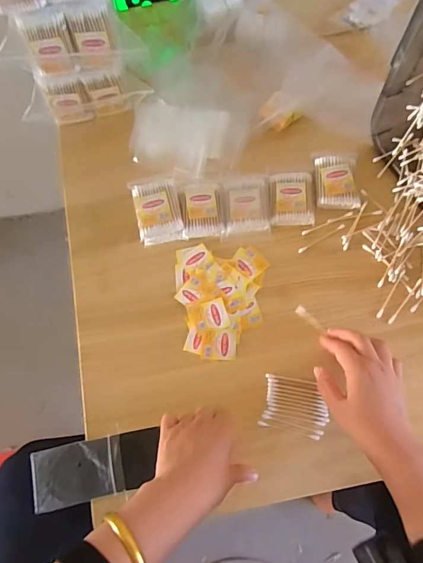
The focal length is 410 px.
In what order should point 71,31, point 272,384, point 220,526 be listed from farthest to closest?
point 220,526 > point 71,31 > point 272,384

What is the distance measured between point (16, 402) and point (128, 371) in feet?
2.576

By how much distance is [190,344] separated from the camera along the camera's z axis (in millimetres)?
506

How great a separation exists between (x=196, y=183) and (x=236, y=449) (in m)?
0.346

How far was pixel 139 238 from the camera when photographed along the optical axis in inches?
21.44

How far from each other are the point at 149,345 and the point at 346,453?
0.859 feet

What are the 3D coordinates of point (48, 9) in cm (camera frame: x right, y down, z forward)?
(-19.0, -32.0, 51.4)

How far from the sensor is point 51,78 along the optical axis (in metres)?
0.570

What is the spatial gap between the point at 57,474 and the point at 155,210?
0.337 metres

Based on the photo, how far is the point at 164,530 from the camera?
1.054 feet

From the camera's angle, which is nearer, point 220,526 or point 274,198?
point 274,198

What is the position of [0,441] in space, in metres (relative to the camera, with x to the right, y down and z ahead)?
(-0.544, 0.415, 1.066)

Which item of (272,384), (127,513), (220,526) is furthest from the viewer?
(220,526)

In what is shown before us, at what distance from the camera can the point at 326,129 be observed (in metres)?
0.577

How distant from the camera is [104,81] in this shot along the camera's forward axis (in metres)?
0.589

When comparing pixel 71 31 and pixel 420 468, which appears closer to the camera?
pixel 420 468

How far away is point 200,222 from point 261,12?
0.360 meters

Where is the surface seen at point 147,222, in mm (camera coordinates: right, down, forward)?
(-81, -74, 535)

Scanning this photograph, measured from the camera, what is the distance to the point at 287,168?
0.568 m

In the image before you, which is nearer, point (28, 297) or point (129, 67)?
point (129, 67)

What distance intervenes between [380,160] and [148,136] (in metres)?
0.325

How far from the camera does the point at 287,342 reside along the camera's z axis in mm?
495

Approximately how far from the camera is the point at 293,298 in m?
0.516
